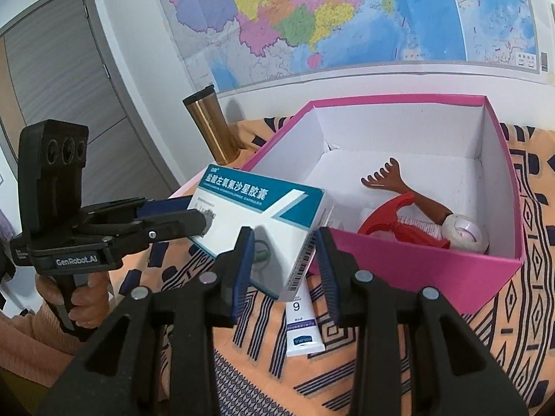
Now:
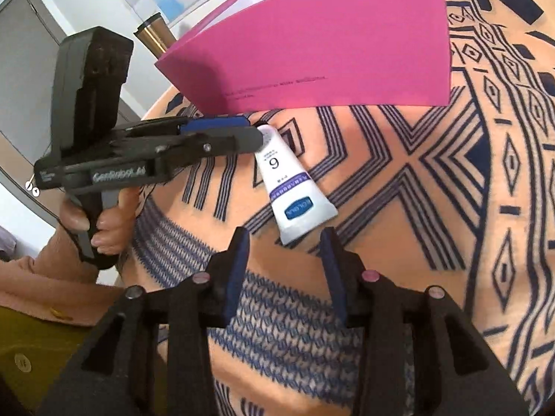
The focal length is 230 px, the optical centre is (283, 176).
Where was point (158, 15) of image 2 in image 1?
[211, 88]
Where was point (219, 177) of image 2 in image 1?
[274, 335]
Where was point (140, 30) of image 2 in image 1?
[190, 101]
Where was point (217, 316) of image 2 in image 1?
on the gripper
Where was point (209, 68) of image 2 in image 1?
hidden
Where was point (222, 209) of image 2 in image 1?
[277, 367]
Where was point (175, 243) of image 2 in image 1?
[226, 377]
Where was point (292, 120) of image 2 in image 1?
hidden
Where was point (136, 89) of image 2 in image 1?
[168, 135]
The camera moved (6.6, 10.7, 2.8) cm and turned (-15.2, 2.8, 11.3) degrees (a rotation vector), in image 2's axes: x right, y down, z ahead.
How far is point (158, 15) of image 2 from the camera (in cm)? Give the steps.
In image 1: (211, 88)
Lens distortion: too large to triangulate
Estimated depth ≈ 40.2 cm
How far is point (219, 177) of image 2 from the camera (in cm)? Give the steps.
In image 1: (274, 335)
Lens distortion: too large to triangulate
Estimated depth ≈ 20.6 cm
